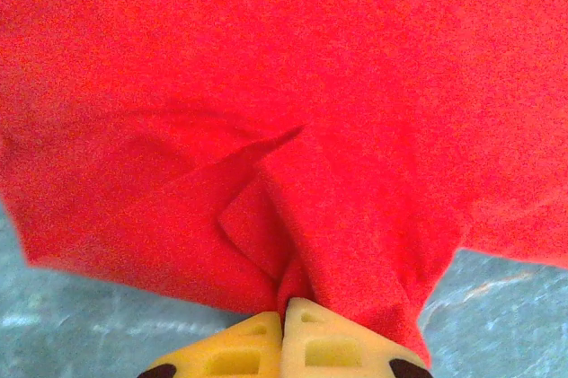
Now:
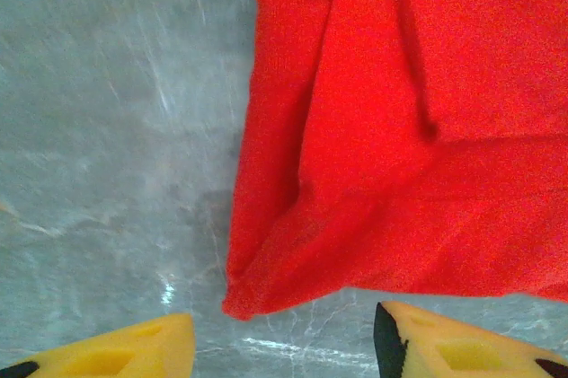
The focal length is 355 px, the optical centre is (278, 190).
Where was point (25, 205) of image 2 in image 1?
out of view
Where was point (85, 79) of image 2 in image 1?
out of view
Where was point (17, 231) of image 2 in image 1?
out of view
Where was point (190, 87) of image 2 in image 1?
out of view
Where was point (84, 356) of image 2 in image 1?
on the gripper
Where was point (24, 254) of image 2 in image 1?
out of view
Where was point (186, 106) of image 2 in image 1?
out of view
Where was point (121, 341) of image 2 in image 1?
on the gripper
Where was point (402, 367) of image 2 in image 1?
on the gripper
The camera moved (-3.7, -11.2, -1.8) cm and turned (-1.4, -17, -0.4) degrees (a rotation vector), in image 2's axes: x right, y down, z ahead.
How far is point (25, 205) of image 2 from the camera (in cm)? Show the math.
Same point in image 1: out of view, so can't triangulate
Depth by eye ≈ 14.8 cm
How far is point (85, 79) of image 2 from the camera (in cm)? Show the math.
Same point in image 1: out of view, so can't triangulate
Depth by eye ≈ 14.3 cm
